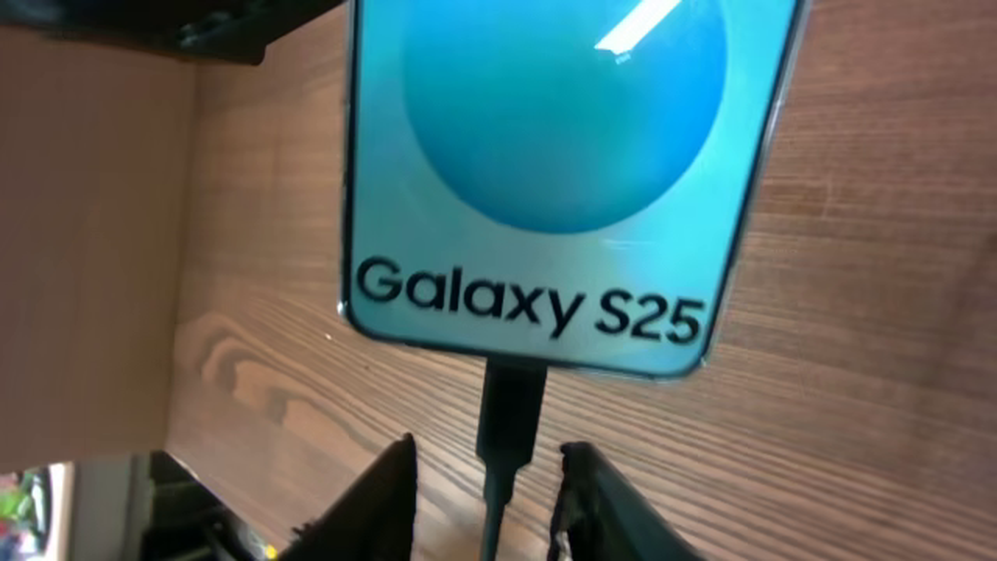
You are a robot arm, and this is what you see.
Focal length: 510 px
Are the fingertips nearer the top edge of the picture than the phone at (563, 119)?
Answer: No.
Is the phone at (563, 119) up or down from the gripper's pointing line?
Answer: Move the gripper up.
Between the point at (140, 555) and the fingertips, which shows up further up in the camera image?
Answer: The fingertips are further up in the camera image.
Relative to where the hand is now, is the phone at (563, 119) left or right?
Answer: Right, no doubt.
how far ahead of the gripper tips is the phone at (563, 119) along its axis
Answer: 9 mm more.
